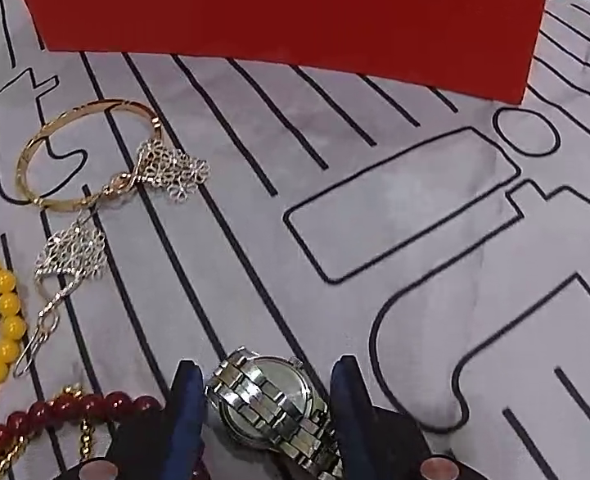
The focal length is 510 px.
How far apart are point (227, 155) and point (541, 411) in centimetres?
12.7

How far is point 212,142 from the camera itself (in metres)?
0.176

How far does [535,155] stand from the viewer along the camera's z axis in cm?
15.9

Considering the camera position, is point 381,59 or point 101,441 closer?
point 101,441

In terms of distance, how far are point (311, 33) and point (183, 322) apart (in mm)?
114

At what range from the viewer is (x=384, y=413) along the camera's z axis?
9.7cm

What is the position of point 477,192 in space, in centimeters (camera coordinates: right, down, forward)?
(5.8, -1.5, 15.3)

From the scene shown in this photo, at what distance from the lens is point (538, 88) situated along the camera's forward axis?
0.582 ft

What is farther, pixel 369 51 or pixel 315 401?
pixel 369 51

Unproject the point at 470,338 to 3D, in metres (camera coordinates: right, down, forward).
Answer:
(0.047, 0.026, 0.129)

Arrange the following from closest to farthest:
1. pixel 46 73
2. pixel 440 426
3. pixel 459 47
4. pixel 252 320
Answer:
1. pixel 440 426
2. pixel 252 320
3. pixel 459 47
4. pixel 46 73

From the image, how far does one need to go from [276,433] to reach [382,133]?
0.345 ft

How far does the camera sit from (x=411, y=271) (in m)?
0.141

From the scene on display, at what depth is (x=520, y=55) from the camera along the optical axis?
0.507 feet

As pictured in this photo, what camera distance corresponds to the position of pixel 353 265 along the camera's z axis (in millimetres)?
144

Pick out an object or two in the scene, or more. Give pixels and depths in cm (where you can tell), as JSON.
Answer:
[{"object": "silver chain", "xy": [77, 259]}, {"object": "open red cardboard box", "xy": [281, 5], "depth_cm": 17.1}, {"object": "shiny silver metal watch", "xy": [265, 406], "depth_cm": 11.7}]

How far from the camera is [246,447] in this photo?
12.0 centimetres

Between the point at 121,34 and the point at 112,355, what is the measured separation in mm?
147
